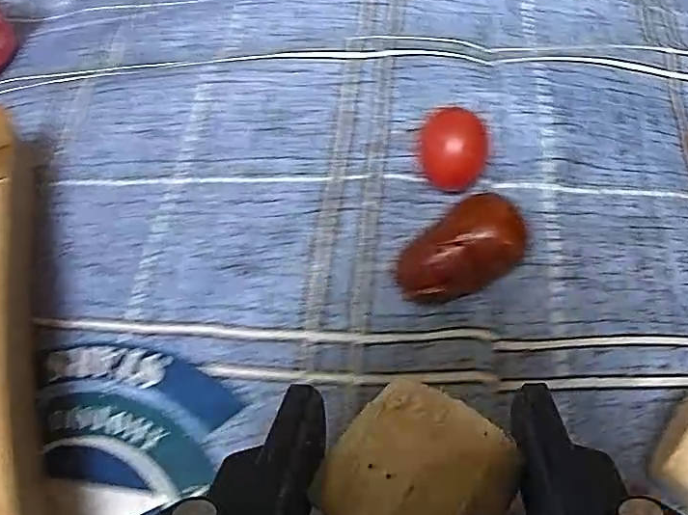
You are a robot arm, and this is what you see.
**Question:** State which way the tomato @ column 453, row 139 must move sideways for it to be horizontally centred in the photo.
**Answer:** left

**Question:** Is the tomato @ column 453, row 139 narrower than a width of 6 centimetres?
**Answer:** yes

